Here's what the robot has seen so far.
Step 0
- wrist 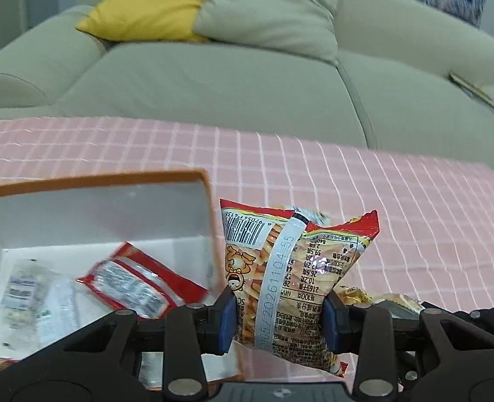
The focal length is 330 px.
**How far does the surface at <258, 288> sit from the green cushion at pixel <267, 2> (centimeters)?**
Around 94.3 cm.

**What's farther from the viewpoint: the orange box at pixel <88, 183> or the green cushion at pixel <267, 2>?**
The green cushion.

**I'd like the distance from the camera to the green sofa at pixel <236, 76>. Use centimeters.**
Around 73.5 cm.

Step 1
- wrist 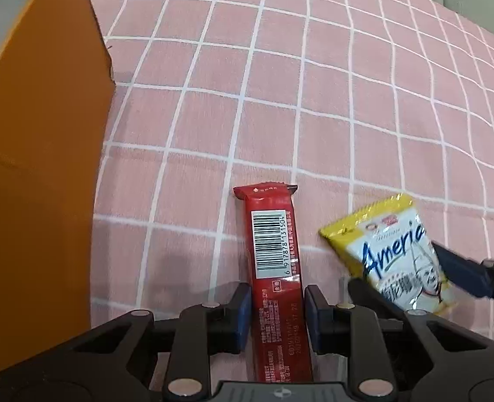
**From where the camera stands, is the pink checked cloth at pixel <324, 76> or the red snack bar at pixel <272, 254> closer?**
The red snack bar.

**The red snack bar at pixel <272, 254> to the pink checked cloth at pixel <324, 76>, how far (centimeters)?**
Around 14.3 cm.

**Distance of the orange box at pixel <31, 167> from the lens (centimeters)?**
Around 10.2 cm.

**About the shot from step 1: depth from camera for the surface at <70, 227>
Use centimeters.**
Around 14.1 cm.

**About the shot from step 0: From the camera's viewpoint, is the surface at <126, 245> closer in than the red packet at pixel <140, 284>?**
No.

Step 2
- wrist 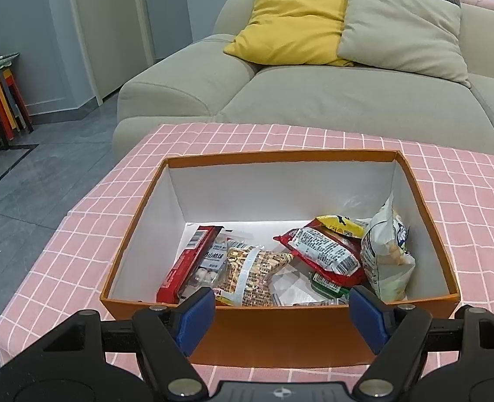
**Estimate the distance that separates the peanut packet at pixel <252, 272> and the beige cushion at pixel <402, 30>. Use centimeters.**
Around 94.6 cm.

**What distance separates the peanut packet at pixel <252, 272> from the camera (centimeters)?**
Around 31.0 cm.

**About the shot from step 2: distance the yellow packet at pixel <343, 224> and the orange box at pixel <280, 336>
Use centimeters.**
Around 17.0 cm.

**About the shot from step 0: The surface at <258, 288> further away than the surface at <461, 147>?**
No.

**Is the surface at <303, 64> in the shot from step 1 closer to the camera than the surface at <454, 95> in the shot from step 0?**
Yes.

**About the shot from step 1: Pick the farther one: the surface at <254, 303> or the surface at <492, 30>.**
The surface at <492, 30>.

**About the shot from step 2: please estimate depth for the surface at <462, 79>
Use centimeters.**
Around 81.7 cm.

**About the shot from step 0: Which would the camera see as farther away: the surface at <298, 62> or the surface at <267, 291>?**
The surface at <298, 62>.

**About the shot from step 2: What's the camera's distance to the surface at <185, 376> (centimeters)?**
Around 6.4 cm.

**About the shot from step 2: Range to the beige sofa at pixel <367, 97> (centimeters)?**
Around 74.5 cm.

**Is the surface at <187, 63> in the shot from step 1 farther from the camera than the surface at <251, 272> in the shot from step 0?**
Yes.

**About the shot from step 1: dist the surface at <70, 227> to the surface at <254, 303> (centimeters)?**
Around 9.5 cm.

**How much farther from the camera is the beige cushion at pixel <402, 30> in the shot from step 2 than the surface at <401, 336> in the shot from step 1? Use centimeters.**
76.4 cm.

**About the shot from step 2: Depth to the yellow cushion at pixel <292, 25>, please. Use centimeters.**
Around 96.7 cm.

